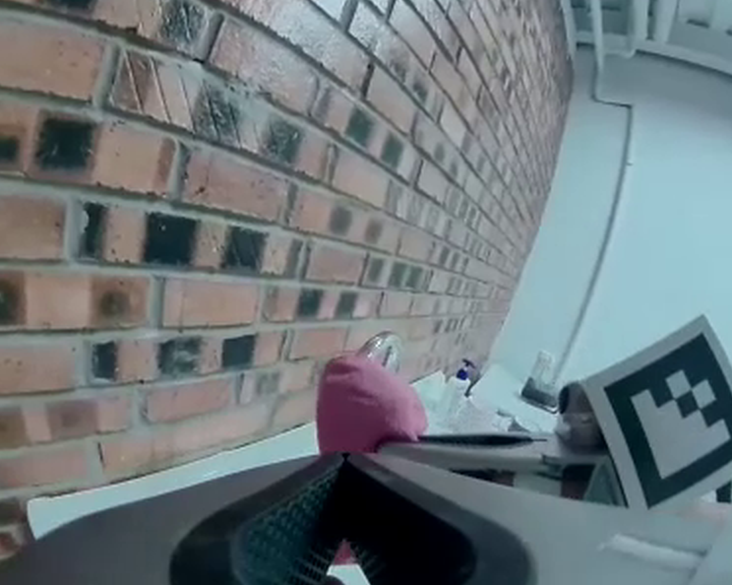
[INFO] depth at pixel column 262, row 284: 12.8 inches.
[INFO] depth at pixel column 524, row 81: 29.1 inches.
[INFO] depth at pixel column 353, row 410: 7.6 inches.
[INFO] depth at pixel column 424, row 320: 28.3 inches.
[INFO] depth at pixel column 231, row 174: 10.0 inches.
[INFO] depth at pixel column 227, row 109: 9.0 inches.
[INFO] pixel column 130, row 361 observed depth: 9.0 inches.
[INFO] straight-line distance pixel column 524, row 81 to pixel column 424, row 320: 30.0 inches.
